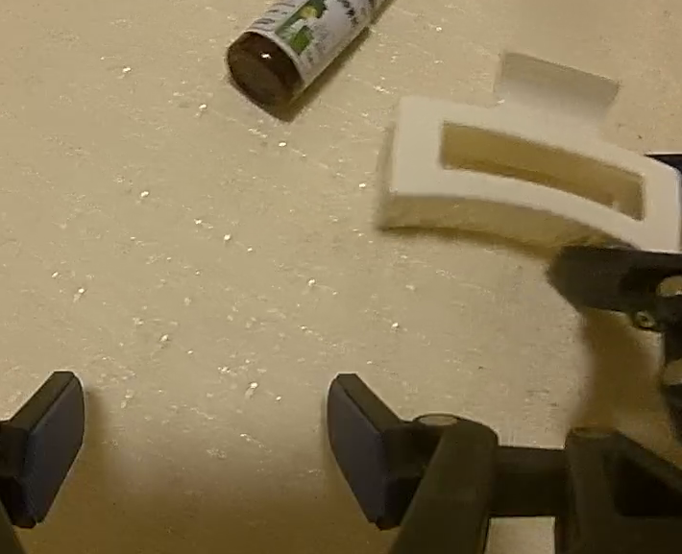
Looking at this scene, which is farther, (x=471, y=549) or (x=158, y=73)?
(x=158, y=73)

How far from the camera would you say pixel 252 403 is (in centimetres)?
18.2

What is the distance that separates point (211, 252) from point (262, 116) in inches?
1.75

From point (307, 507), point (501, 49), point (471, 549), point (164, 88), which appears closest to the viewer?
point (471, 549)

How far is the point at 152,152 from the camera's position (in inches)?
7.73

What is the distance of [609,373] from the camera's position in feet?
0.67

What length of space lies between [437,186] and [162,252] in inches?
2.95

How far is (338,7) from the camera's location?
0.644 ft

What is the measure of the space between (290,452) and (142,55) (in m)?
0.12

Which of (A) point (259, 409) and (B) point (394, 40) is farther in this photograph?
(B) point (394, 40)

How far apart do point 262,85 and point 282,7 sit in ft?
0.08

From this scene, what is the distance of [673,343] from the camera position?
145 millimetres

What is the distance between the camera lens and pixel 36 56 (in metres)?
0.20

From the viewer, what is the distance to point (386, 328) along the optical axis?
0.20 meters

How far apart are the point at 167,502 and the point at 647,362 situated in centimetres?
14.5

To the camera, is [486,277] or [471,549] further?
[486,277]

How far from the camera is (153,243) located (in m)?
0.19

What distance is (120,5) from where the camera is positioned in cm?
20.8

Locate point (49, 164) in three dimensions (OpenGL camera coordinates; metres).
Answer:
(-0.082, 0.032, -0.189)

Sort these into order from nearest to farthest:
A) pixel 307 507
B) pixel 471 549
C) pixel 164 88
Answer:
pixel 471 549, pixel 307 507, pixel 164 88

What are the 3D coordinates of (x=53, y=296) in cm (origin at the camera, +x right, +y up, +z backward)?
(-7.6, -0.6, -17.9)

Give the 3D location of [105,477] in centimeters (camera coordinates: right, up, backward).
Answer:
(-5.8, -5.2, -16.9)

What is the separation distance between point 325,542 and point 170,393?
56 mm
